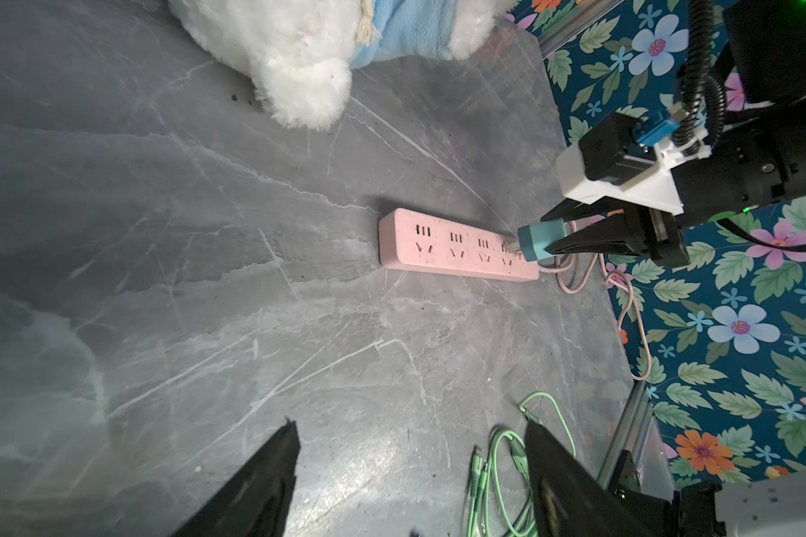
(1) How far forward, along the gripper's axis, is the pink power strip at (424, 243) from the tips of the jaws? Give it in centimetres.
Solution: About 17.7 cm along the axis.
